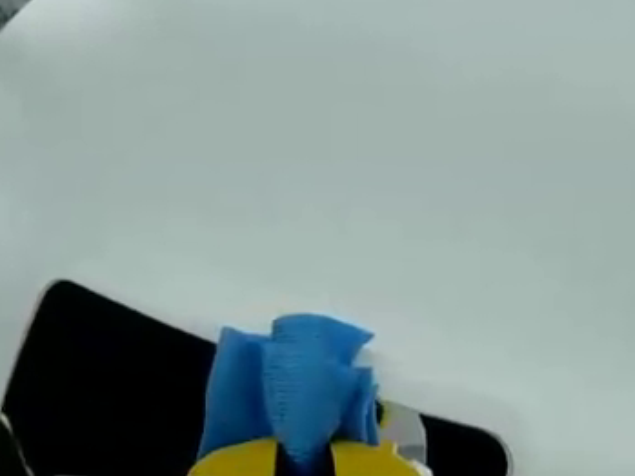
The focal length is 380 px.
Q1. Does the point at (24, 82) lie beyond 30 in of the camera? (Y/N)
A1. N

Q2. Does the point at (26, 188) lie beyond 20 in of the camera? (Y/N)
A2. N

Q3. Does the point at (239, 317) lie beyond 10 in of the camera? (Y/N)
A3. N

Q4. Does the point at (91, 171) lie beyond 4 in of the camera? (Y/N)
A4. Y

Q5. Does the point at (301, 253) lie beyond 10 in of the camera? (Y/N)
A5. N

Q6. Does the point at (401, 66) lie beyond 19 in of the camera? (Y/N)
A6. N

